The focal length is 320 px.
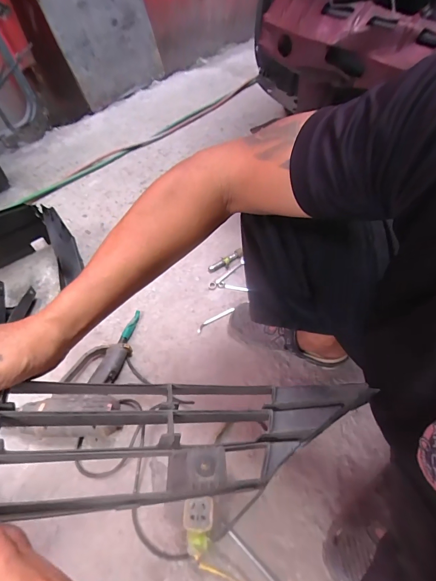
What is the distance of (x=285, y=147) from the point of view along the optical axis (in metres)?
0.28

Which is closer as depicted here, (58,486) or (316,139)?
(316,139)

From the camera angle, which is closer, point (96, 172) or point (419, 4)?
point (419, 4)

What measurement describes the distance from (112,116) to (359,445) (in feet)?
4.33

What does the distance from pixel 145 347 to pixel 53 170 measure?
2.458 ft

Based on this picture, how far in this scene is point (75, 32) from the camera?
3.650 ft

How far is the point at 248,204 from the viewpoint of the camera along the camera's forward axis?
32.4 centimetres

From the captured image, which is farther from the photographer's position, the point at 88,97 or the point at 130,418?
the point at 88,97

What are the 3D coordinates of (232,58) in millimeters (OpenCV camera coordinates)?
(63, -1011, 1374)

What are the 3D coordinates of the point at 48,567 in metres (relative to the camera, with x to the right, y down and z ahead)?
(-0.121, 0.199, 0.226)

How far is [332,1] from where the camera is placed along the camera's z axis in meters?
0.52

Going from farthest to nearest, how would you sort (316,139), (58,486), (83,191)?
(83,191)
(58,486)
(316,139)

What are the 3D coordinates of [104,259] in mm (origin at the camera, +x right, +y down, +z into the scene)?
(-114, -31, 315)

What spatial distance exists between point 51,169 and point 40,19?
19.81 inches

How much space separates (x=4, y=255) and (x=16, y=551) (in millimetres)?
799

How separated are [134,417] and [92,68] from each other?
1.38m

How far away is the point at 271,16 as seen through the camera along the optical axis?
21.81 inches

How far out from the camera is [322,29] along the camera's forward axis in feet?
1.64

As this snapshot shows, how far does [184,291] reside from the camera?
2.647 feet

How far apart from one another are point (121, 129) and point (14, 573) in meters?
1.28

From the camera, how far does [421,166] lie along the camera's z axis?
200mm

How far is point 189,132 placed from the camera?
115.6cm

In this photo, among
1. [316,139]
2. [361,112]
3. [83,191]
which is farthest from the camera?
[83,191]
